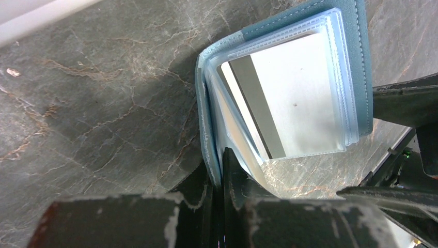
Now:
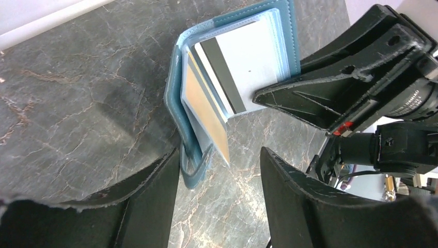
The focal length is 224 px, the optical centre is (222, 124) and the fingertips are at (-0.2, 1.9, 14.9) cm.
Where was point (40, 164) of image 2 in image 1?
[62, 182]
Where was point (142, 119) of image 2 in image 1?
[190, 129]
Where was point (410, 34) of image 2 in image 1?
out of view
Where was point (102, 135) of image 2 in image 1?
[139, 148]
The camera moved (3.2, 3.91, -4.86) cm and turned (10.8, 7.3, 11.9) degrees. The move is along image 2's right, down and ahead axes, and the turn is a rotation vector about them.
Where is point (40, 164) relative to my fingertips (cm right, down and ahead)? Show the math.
In image 1: (62, 182)
Lens distortion: small
Corrected for the turn = (62, 182) rotated by (-10.8, -7.3, -11.9) degrees = (21, 283)
Parallax in y = 283 − 164 = 119 px
Pixels from centre = 283 − 124 = 159 px
Depth = (focal length × move down − pixels from centre × move ahead) / parallax = (224 × 3.91 − 159 × (-4.86)) / 119 = (875.84 − (-772.74)) / 119 = 1648.58 / 119 = 13.9 cm
Right of the camera ≈ -11.5 cm
Down from the camera ≈ 2.5 cm
From the fingertips = (right, down, depth) − fingertips = (-11.5, 2.5, 13.9) − (-0.2, 1.9, 14.9) = (-11.3, 0.6, -1.0) cm
Between the fingers? no
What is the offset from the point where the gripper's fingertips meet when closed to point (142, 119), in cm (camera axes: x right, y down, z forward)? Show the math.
In image 1: (190, 129)
Lens distortion: small
Corrected for the turn = (190, 129) rotated by (-10.8, -7.3, -11.9) degrees = (165, 182)
Parallax in y = 182 − 119 = 63 px
Pixels from centre = 182 − 124 = 58 px
Depth = (focal length × move down − pixels from centre × move ahead) / parallax = (224 × 3.91 − 58 × (-4.86)) / 63 = (875.84 − (-281.88)) / 63 = 1157.72 / 63 = 18.4 cm
Right of the camera = (x − centre x) × depth / focal length = (142 − 222) × 18.4 / 224 = -6.6 cm
Down from the camera = (y − centre y) × depth / focal length = (119 − 124) × 18.4 / 224 = -0.4 cm
From the fingertips = (right, down, depth) − fingertips = (-6.6, -0.4, 18.4) − (-0.2, 1.9, 14.9) = (-6.4, -2.3, 3.5) cm
Between the fingers? no
